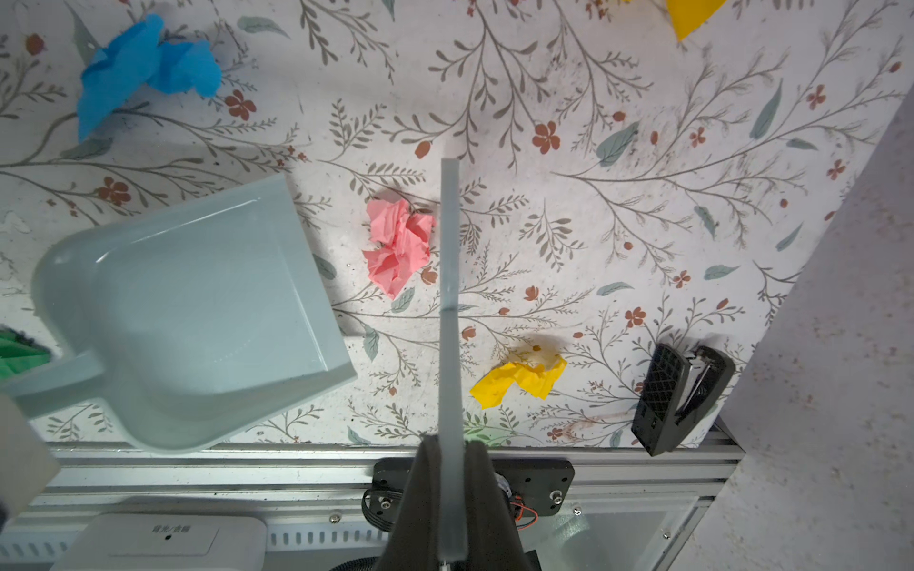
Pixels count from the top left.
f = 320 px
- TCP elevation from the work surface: 5.8 inches
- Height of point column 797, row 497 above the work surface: 2.0 inches
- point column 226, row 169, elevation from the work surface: 0.0 inches
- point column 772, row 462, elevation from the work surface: 0.9 inches
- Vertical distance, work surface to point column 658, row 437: 1.2 inches
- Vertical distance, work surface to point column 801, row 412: 0.7 inches
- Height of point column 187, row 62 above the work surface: 0.6 inches
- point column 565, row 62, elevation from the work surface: 0.0 inches
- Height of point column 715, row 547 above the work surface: 1.0 inches
